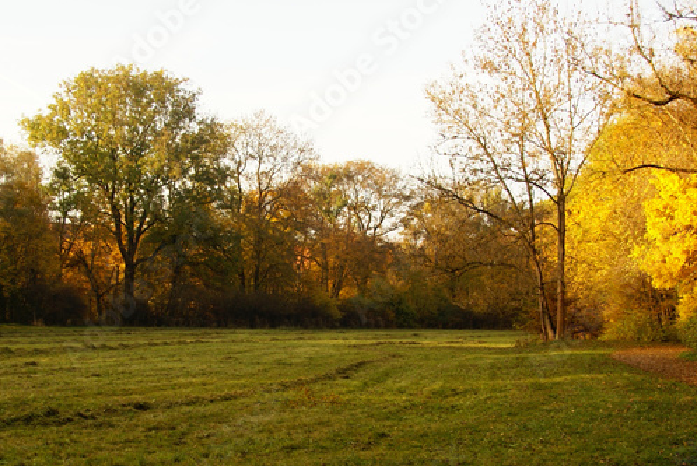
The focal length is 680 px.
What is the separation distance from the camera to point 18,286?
1402 inches

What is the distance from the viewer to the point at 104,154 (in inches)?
1592

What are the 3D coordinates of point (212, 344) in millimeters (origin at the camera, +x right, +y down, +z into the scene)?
(-5316, 4347, 25624)

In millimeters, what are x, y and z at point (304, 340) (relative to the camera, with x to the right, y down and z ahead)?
(-2096, 4961, 30750)

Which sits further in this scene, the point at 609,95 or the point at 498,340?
the point at 498,340

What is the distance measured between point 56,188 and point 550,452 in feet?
124

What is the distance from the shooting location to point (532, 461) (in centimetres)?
869

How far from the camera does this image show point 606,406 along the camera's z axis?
1275 centimetres

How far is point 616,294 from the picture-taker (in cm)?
3070

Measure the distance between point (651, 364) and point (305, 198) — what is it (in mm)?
34601

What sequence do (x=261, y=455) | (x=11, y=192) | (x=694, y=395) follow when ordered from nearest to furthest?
(x=261, y=455), (x=694, y=395), (x=11, y=192)

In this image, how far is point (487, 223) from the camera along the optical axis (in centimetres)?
3217

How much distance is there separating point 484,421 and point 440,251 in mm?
17424

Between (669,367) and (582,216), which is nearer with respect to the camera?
(669,367)

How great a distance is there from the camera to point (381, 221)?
61041 millimetres

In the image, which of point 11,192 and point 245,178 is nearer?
point 11,192

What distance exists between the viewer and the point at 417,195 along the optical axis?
28.7m

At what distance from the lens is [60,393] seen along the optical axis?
11361 mm

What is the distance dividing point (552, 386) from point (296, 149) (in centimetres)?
4154

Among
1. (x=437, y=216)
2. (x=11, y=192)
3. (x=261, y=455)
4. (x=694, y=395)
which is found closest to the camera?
(x=261, y=455)

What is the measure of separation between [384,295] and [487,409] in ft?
140

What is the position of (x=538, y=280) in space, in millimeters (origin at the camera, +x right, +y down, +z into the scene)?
(7755, 2077, 29399)

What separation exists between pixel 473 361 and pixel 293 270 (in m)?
31.9
